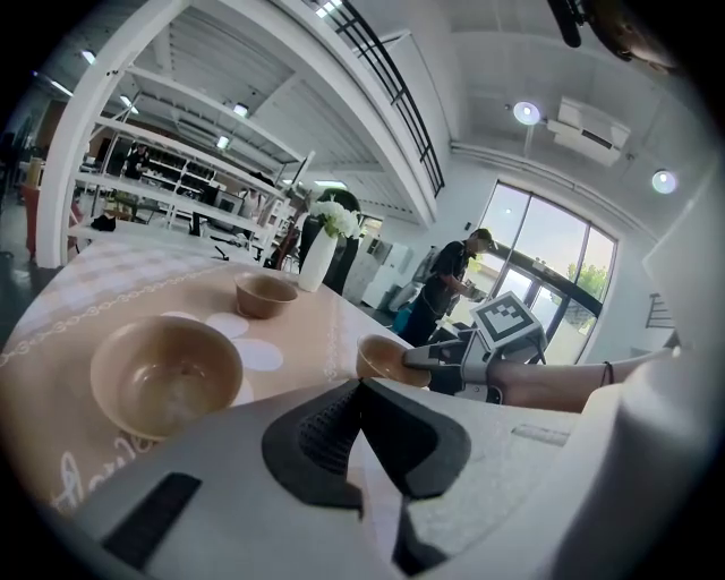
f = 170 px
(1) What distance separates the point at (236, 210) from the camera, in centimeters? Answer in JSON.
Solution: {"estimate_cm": 173.8}
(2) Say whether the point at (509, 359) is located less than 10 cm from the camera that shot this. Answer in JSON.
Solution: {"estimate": false}
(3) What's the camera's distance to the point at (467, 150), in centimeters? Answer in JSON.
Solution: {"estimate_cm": 305.0}
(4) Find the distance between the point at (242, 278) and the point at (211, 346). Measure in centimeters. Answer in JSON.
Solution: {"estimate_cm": 18.3}
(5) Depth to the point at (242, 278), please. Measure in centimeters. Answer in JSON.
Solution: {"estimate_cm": 27.5}
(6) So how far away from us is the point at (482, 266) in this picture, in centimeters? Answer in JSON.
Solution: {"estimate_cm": 339.1}
